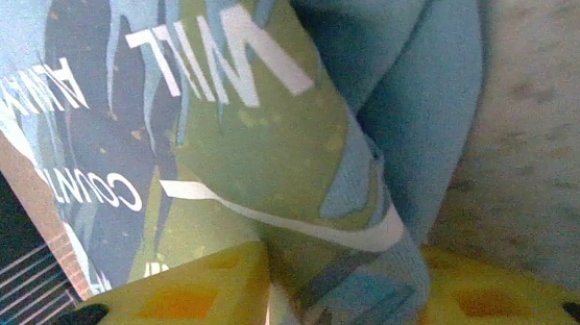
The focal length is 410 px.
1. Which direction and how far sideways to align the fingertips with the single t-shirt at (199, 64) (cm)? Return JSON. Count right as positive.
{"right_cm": -2.3}
